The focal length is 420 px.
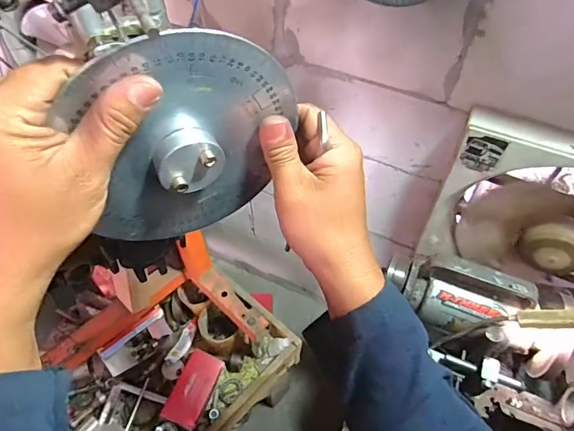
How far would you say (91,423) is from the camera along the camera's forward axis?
0.797m

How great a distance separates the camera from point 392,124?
2.151 ft

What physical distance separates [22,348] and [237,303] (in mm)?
558

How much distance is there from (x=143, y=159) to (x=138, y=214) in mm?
49

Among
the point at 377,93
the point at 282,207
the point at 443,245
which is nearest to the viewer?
the point at 282,207

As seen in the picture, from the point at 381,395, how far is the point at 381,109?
0.456 m

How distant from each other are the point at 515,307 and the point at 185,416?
1.868 feet

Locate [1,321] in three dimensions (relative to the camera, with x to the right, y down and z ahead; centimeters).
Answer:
(-13.8, 5.1, 21.2)

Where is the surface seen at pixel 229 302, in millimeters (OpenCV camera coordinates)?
(-104, 158, 780)

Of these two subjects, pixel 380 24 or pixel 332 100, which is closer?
pixel 380 24

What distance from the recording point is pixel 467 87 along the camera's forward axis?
559 mm

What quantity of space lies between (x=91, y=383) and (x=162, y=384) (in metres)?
0.136

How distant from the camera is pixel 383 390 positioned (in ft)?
1.013

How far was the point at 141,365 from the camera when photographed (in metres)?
0.867

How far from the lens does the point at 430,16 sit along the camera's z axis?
0.517 meters

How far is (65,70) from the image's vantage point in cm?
20.8

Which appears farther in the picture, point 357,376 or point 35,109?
point 357,376

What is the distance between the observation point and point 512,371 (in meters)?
0.642

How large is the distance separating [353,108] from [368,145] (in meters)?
0.073

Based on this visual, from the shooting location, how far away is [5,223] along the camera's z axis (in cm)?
20.4

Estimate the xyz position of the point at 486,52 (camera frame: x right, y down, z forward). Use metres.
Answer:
(0.246, -0.200, 0.507)

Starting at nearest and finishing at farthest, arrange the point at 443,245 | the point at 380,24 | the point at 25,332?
the point at 25,332 → the point at 380,24 → the point at 443,245

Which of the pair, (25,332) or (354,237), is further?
(354,237)
